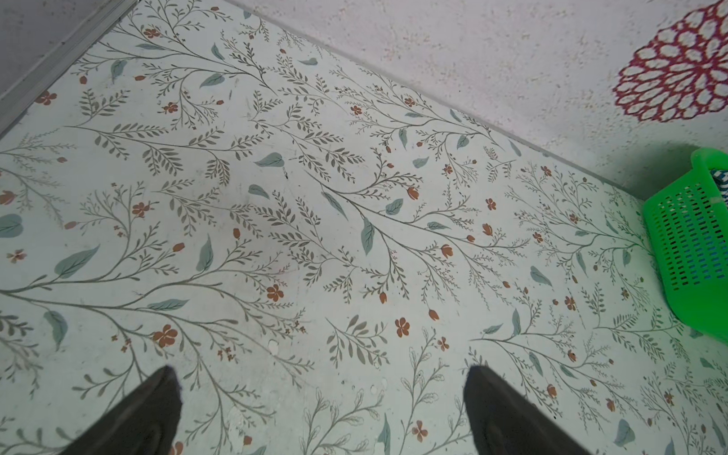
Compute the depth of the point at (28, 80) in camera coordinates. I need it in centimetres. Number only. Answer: 27.7
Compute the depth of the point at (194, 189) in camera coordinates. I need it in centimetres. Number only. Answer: 27.2
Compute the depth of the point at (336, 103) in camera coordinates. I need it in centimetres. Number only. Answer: 38.7
